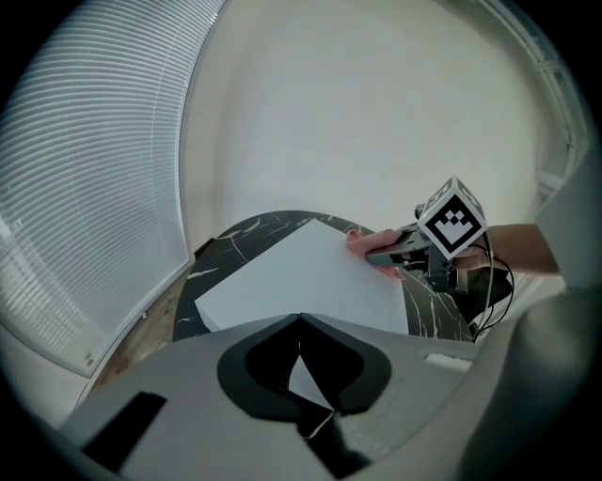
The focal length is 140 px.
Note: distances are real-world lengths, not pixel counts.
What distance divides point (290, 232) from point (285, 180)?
1.850 ft

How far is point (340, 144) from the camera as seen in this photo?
0.673m

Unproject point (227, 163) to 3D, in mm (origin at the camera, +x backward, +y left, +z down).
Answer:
(-834, 501, -533)

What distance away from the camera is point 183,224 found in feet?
2.567

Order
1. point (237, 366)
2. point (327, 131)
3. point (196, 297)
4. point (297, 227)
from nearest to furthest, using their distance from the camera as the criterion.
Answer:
point (237, 366) < point (196, 297) < point (297, 227) < point (327, 131)

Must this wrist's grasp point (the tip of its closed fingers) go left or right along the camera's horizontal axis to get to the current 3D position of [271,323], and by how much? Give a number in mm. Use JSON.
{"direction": "left", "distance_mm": 27}

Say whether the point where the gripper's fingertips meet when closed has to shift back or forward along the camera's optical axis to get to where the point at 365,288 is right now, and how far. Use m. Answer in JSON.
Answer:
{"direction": "forward", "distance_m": 0.093}

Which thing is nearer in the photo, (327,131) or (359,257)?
(359,257)

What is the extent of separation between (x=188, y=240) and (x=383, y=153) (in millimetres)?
1367

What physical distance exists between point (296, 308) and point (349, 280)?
0.336ft

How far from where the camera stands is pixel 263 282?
0.162 meters

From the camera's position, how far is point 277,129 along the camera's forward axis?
68.9 cm

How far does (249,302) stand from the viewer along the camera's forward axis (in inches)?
5.35

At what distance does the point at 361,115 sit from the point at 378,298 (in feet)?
2.875

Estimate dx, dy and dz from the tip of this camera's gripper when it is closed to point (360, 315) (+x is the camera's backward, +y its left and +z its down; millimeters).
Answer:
(-50, -68, 39)

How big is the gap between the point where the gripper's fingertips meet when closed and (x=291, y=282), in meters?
0.068

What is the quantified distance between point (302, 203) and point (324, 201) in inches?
5.58

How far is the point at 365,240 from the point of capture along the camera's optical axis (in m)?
0.247

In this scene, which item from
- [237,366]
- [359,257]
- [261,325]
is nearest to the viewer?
[237,366]

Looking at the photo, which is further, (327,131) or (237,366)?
(327,131)

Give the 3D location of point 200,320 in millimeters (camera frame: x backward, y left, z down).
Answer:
(-147, 128, 102)

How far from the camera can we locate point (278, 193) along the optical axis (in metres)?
0.877

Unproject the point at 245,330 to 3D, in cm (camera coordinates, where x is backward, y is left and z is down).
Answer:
(-6.9, 3.1, 5.0)

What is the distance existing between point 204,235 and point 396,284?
4.152 ft

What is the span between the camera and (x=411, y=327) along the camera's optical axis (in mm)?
229

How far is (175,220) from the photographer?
713mm

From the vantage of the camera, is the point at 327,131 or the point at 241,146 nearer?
the point at 327,131
